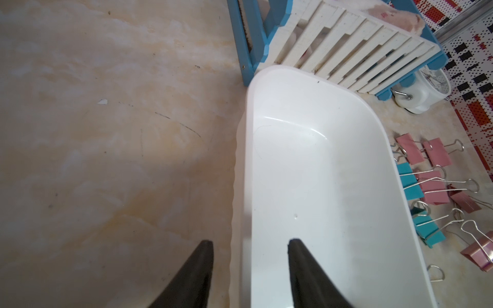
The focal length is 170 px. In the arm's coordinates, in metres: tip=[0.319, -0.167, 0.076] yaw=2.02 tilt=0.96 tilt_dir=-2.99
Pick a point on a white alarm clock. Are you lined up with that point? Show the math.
White alarm clock: pixel (430, 89)
Spot straight below the gripper: (247, 249)
Gap right in the image ≈ 0.377 m
Gap up in the image ≈ 0.242 m
Image right, in the arm's axes = (cos(yaw), sin(yaw)) = (cos(2.02), sin(2.02)) = (-0.434, 0.901)
Image up, in the arm's axes = (-sin(yaw), cos(yaw)) = (-0.901, -0.434)
Move = gap right · image right + gap up · image up = 0.377 · (-0.434, 0.901) + 0.242 · (-0.901, -0.434) = (-0.382, 0.235) m
Target = tip + move = (0.319, -0.167) + (-0.382, 0.235) = (-0.063, 0.068) m
Distance to move = √((-0.382)² + 0.235²) = 0.448 m
Lined up (within 0.02 m)? 0.448 ≥ 0.02, so no
